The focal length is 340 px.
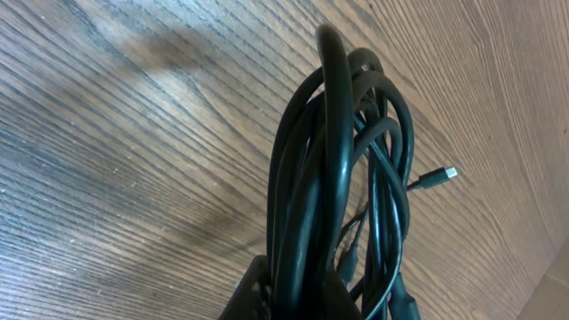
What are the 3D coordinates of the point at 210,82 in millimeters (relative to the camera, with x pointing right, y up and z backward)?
(-43, 45, -197)

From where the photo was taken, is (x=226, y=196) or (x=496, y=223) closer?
(x=226, y=196)

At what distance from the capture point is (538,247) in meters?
0.618

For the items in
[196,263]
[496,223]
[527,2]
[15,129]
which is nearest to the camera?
[15,129]

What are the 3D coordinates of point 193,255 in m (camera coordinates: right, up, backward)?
(-0.061, -0.064, -0.230)

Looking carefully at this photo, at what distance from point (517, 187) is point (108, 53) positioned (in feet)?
1.761

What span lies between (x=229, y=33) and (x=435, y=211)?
0.303 metres

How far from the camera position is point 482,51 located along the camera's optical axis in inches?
12.84

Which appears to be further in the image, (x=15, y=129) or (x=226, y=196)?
(x=226, y=196)

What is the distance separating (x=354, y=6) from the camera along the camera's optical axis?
231 mm

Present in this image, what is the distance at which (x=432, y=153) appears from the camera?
0.337 metres

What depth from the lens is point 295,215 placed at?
0.246 feet

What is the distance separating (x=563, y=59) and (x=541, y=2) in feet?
0.385

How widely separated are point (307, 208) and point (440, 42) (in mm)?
277

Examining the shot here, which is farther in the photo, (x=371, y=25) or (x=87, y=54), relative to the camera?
(x=371, y=25)

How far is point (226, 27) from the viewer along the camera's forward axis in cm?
19.2

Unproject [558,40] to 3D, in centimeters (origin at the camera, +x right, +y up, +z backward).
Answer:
(34.2, 15.0, -40.1)

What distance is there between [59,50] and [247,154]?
114 mm

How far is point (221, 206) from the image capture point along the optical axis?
0.228 m

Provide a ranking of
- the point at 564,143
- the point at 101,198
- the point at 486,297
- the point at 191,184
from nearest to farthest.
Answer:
the point at 101,198 < the point at 191,184 < the point at 564,143 < the point at 486,297

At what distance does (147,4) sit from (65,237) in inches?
5.08

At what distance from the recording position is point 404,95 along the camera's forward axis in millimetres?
287

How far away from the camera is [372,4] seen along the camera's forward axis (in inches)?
9.39
